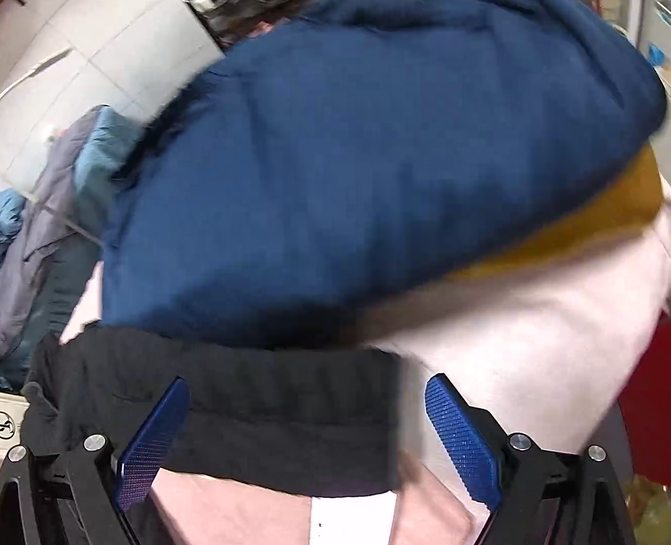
Query: I'd like to know how much farther the spot at column 123, row 171 is than the spot at column 363, row 131 from where the camera is.
Result: Along the viewing axis, the spot at column 123, row 171 lies beyond the spot at column 363, row 131 by 11.0 centimetres.
Query: I'd like to know how much farther the spot at column 258, row 404 is than the spot at column 489, row 163 from where the camera is.
Result: Along the viewing axis, the spot at column 258, row 404 lies beyond the spot at column 489, row 163 by 9.1 centimetres.
Query: How far apart are the spot at column 258, row 404 and the spot at column 152, row 135 in real space, point to point?
Result: The segment joining the spot at column 258, row 404 and the spot at column 152, row 135 has a length of 27.3 centimetres.
Query: For this image, determine the depth of the spot at column 147, row 340.
Result: From the viewpoint of this photo, the spot at column 147, row 340 is 23.2 centimetres away.
Query: How far off is the spot at column 152, row 135 from whoever took this picture?
Result: The distance between the lens and the spot at column 152, row 135 is 25.3 centimetres.
Query: depth of the spot at column 232, row 447
Result: In this image, the depth of the spot at column 232, row 447 is roughly 23.9 centimetres.
Query: Taking depth into account, what's the distance between the spot at column 232, row 447 and the spot at column 363, row 131?
Result: The spot at column 232, row 447 and the spot at column 363, row 131 sit about 26.9 centimetres from each other.
Query: How far would I have to move to get from the spot at column 489, row 163 to the spot at column 123, row 171 in a straight line?
Result: The vector from the spot at column 489, row 163 to the spot at column 123, row 171 has a length of 33.7 centimetres.
